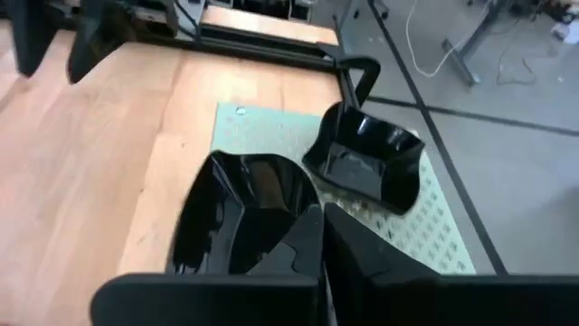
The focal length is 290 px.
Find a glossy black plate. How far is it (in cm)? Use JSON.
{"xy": [363, 155], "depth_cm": 28.2}
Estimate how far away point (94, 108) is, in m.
0.419
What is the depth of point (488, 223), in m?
1.616
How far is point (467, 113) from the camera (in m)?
2.278
